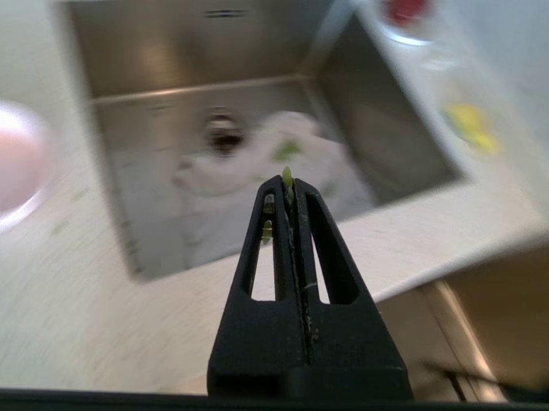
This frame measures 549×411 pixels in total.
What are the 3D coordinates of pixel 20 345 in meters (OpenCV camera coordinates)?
(-0.222, 0.122, 0.306)

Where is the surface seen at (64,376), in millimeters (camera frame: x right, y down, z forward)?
(-183, 149, 308)

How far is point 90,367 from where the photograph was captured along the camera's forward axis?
1.037 feet

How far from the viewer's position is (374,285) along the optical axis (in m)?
0.445

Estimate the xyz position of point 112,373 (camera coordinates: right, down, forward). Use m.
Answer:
(-0.145, 0.151, 0.320)

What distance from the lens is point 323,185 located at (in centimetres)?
74.3

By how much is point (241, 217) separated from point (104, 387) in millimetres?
386

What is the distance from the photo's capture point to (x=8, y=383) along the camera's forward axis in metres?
0.291

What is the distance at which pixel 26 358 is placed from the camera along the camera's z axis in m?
0.304

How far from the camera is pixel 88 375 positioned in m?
0.314

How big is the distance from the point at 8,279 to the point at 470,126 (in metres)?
0.651

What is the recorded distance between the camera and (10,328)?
30.8 centimetres

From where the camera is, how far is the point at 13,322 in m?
0.311

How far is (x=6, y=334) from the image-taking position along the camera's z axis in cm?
30.6
